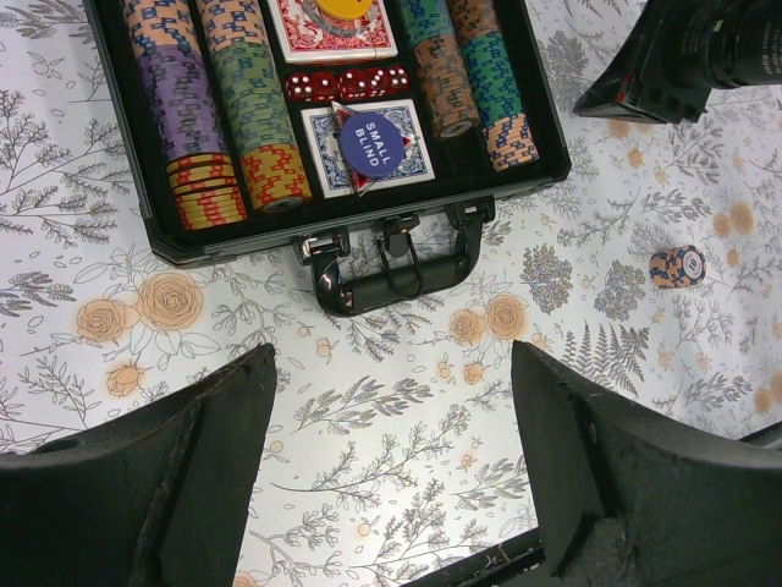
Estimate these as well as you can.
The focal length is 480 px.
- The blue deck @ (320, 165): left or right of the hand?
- Left, I think.
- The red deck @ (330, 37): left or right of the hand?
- Left, I think.
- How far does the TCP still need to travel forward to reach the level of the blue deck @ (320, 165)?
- I'd say 20.4 centimeters.
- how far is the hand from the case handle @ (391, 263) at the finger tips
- Around 22.4 centimeters to the case handle @ (391, 263).
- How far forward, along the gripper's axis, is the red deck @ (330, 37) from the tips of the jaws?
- 28.8 centimeters along the approach axis.
